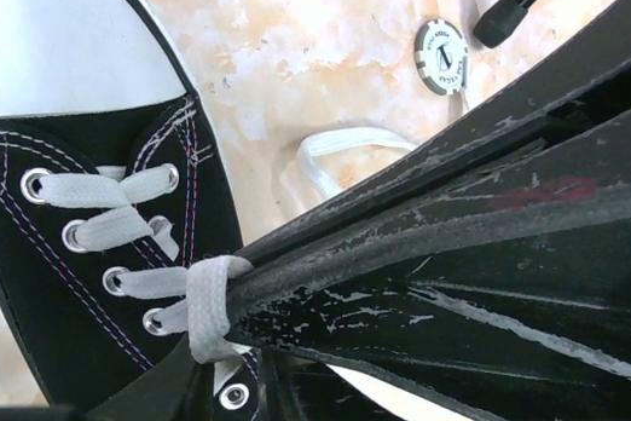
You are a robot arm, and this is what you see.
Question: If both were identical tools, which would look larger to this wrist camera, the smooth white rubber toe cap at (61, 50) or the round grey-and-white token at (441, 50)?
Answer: The smooth white rubber toe cap.

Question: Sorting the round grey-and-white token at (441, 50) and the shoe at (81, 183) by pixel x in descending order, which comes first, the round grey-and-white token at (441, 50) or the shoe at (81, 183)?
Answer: The round grey-and-white token.

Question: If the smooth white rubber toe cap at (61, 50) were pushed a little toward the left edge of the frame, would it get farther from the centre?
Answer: Yes.

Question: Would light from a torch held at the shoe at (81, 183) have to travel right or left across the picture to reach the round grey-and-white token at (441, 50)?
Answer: Right.

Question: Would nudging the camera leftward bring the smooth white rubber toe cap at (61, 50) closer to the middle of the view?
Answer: Yes.

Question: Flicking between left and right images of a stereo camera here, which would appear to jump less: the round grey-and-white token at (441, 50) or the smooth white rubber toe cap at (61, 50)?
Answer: The round grey-and-white token.

